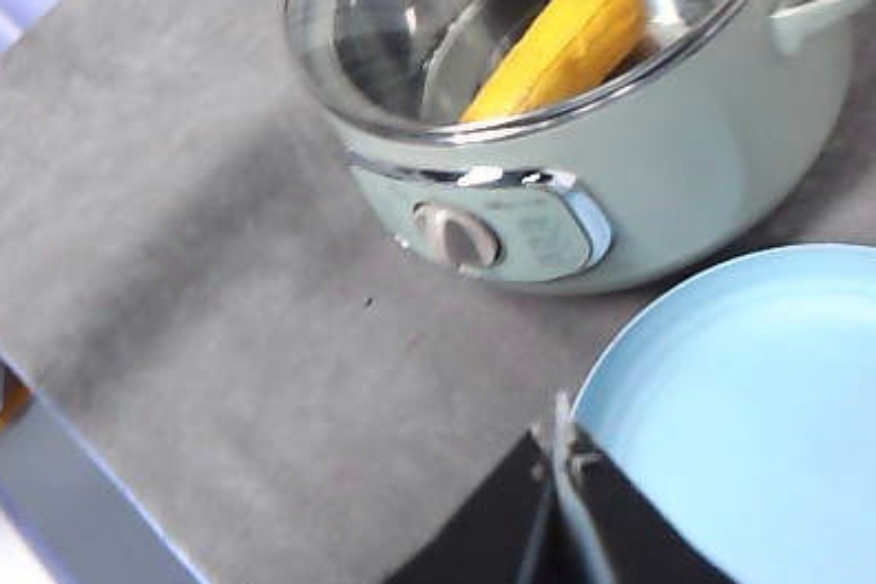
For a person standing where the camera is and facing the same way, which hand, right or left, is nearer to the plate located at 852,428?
Right

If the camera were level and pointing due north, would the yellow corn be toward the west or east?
East

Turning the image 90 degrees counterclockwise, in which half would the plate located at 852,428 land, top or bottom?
Top

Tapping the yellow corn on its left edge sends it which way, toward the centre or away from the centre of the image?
Away from the centre

